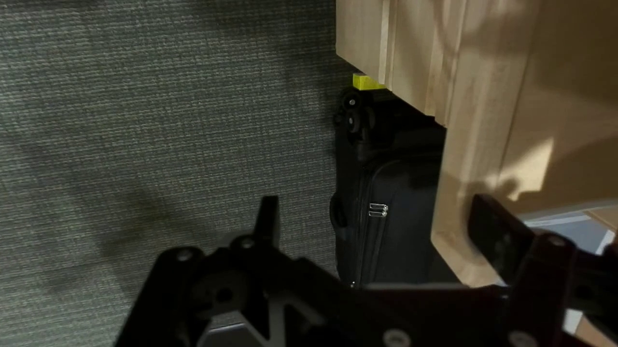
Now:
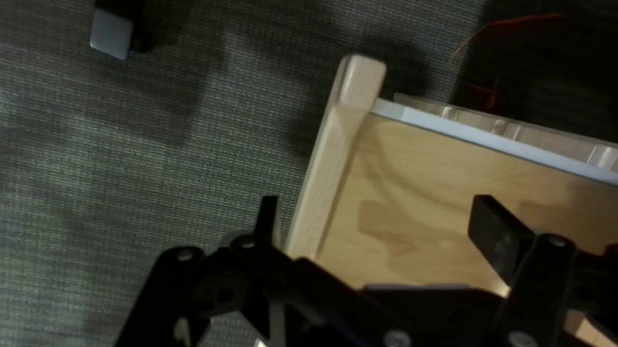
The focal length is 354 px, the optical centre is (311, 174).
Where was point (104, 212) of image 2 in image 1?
[52, 121]
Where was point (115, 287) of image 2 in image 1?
[111, 202]
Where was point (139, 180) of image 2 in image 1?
[70, 68]
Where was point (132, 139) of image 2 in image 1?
[32, 14]
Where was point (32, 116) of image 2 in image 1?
out of view
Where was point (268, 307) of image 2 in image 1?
on the gripper
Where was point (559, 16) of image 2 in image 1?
out of view
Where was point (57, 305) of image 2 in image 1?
[63, 240]
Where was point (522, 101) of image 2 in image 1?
out of view
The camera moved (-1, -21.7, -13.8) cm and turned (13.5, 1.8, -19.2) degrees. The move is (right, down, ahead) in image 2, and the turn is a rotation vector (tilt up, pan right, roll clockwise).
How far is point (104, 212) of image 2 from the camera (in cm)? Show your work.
Same point in image 1: (52, 121)
Lens distortion: small
Without the rotation = (52, 121) rotated by (-13.5, -1.8, 19.2) degrees = (62, 120)
Disparity in y = 120 − 212 = -92 px
Pixels from centre = 120 − 174 = -54 px
Depth = (focal length × move down − pixels from centre × move ahead) / disparity = (354 × (-21.7) − (-54) × (-13.8)) / (-92) = (-7681.8 − 745.2) / (-92) = -8427 / (-92) = 91.6 cm
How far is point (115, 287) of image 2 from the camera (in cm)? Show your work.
Same point in image 1: (111, 202)
Lens distortion: small
Without the rotation = (111, 202) rotated by (-13.5, -1.8, 19.2) degrees = (79, 215)
Disparity in y = 215 − 287 = -72 px
Pixels from centre = 215 − 174 = 41 px
Depth = (focal length × move down − pixels from centre × move ahead) / disparity = (354 × (-21.7) − 41 × (-13.8)) / (-72) = (-7681.8 − (-565.8)) / (-72) = -7116 / (-72) = 98.8 cm
